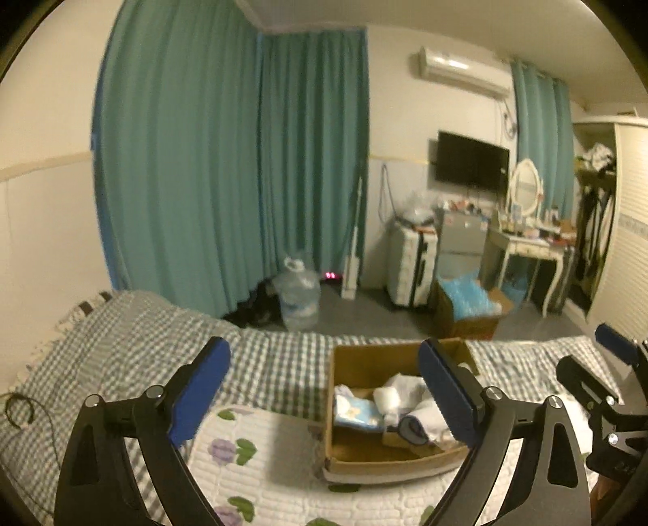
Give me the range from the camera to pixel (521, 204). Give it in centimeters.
About 166.6 cm.
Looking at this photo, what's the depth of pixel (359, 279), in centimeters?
About 223.7 cm.
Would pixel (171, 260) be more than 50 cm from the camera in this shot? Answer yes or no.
Yes.
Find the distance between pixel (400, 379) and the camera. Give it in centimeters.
About 35.1 cm.
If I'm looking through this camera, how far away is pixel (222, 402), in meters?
About 0.363 m.
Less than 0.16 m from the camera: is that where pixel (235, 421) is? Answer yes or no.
No.
